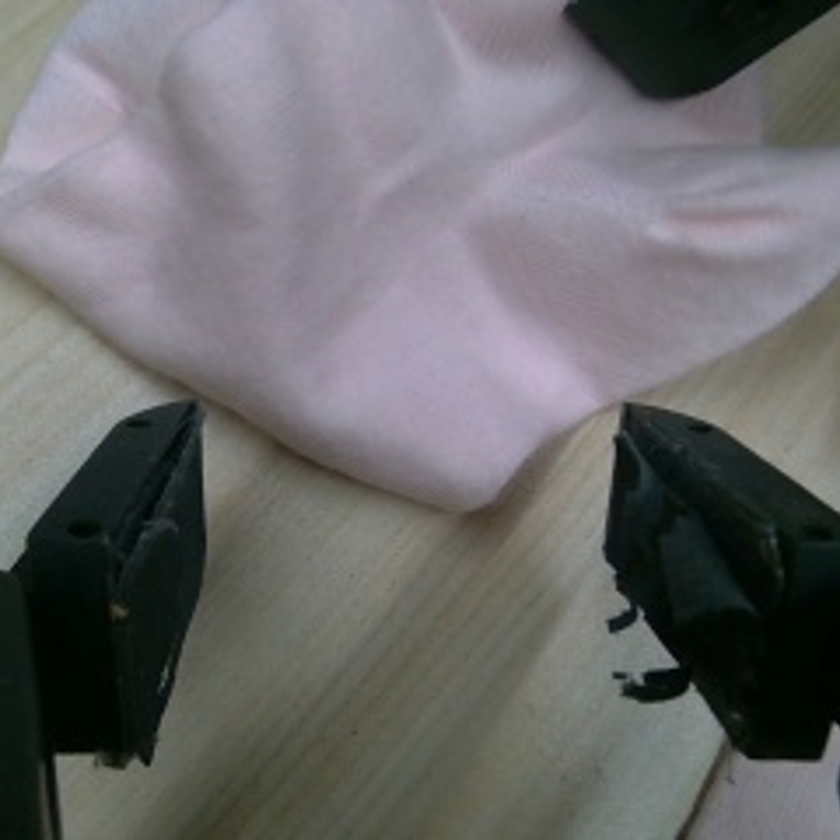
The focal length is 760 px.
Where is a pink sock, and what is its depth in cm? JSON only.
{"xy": [355, 201], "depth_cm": 11.7}
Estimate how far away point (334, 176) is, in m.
0.11
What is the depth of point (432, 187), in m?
0.12
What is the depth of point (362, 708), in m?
0.11
